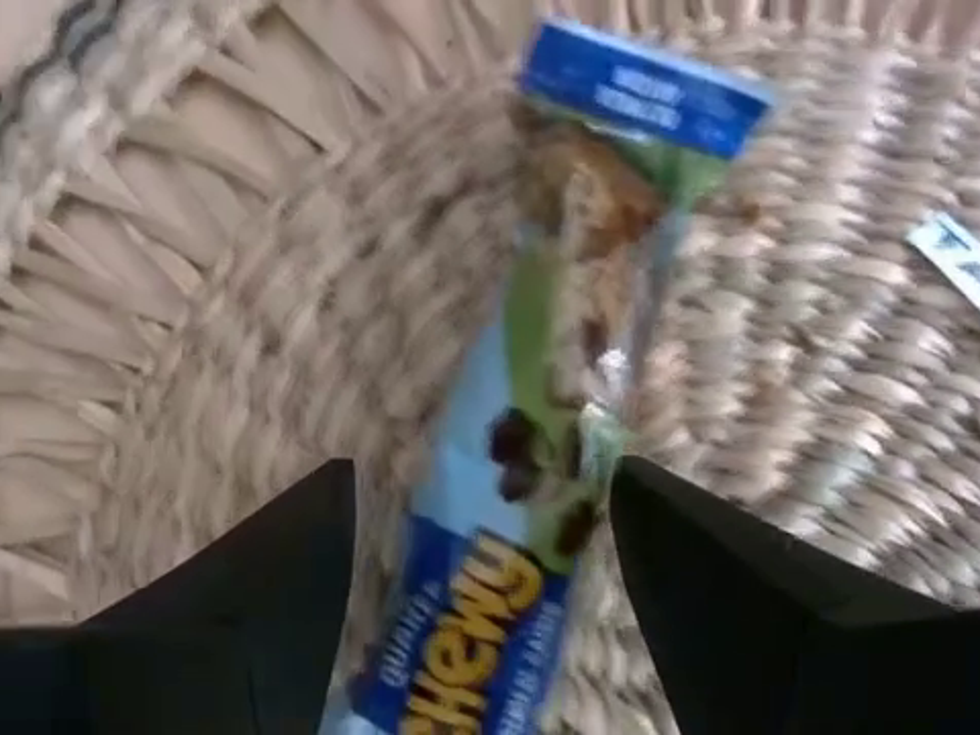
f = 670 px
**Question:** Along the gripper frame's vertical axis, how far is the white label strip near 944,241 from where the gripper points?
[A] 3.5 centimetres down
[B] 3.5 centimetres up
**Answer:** [B]

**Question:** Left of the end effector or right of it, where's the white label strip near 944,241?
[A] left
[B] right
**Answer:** [B]

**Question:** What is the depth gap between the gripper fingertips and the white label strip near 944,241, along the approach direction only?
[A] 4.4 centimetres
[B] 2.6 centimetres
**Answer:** [B]

